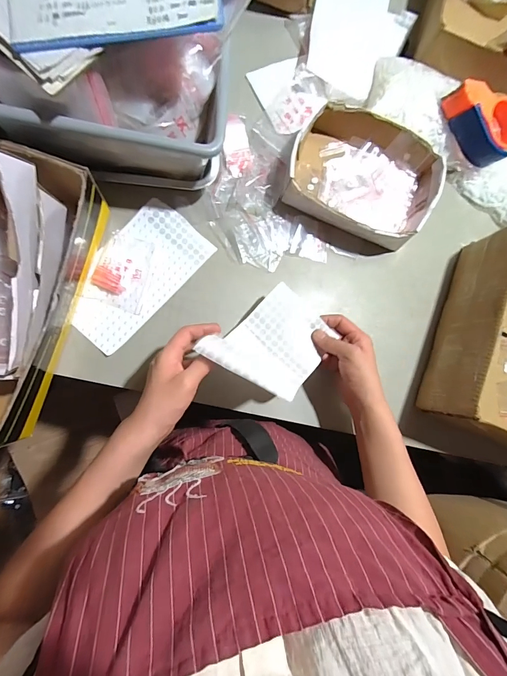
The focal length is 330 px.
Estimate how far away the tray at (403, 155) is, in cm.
53.9
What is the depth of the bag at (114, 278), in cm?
49.0
